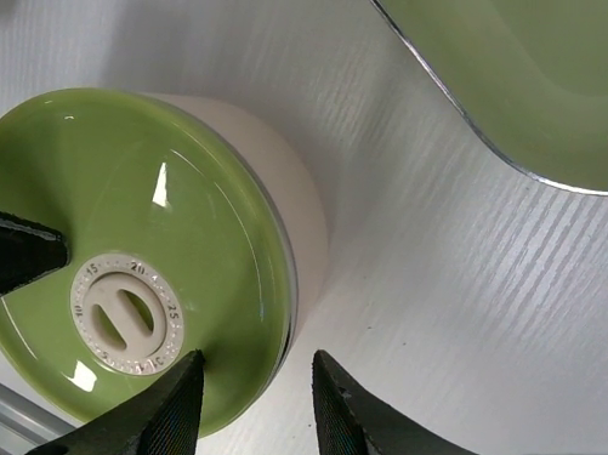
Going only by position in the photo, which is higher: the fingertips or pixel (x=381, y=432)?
the fingertips

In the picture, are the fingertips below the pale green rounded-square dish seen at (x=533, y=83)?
yes

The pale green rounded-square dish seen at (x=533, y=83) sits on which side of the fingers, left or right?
right

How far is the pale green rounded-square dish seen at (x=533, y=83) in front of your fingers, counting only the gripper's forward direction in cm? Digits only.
6.5

